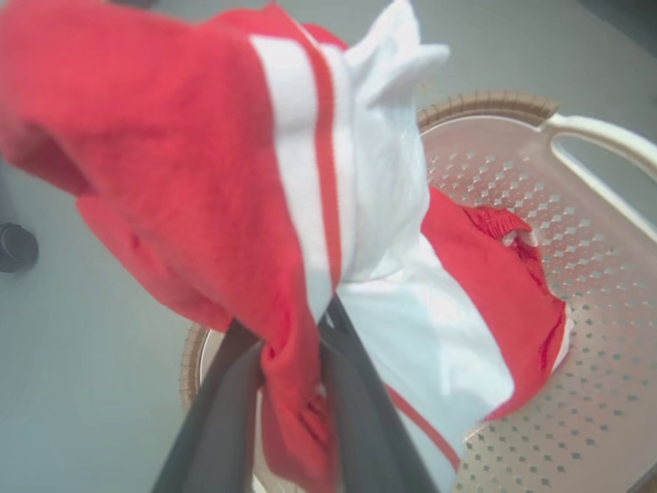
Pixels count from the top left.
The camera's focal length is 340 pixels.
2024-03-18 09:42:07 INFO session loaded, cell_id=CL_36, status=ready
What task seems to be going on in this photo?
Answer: Moving clothes in or out of a basket
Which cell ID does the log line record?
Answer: CL_36
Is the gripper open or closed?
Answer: Closed, pinching something
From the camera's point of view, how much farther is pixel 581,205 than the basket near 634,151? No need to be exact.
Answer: 56 mm.
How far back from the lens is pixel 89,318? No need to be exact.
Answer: 397 mm.
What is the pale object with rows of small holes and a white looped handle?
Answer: It is a plastic laundry basket.
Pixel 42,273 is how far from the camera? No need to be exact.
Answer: 417 mm.
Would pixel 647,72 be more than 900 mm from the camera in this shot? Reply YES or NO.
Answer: NO.
